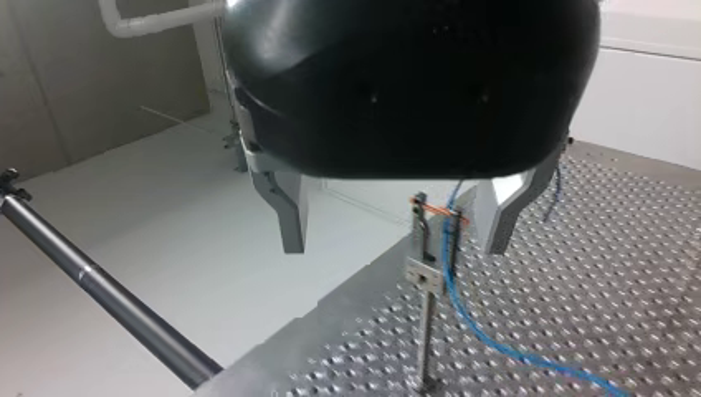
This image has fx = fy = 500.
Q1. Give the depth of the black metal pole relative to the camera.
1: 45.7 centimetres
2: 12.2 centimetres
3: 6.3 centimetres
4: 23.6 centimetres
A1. 1

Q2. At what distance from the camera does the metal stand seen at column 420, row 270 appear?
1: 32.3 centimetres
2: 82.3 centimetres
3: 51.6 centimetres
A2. 1

